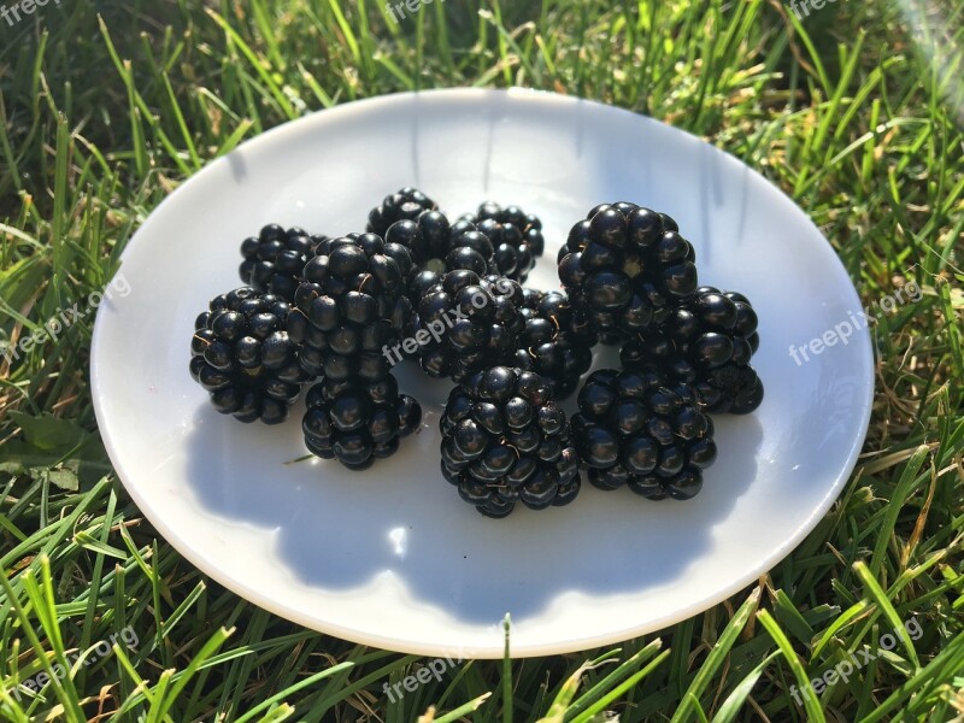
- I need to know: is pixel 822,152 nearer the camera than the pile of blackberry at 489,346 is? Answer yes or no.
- no
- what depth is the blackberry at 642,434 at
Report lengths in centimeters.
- ~23.5 cm
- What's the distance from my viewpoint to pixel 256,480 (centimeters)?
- ~24.5 cm
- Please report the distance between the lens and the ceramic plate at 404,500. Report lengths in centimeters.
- ~24.2 cm
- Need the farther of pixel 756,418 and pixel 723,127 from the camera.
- pixel 723,127
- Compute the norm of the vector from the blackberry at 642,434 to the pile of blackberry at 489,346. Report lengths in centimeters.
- ~3.1 cm
